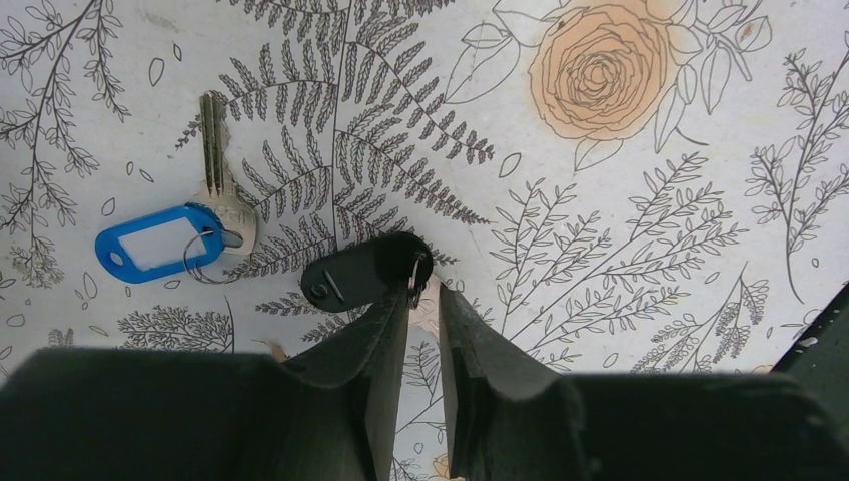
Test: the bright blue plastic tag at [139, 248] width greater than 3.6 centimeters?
No.
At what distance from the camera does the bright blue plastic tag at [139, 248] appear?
150 millimeters.
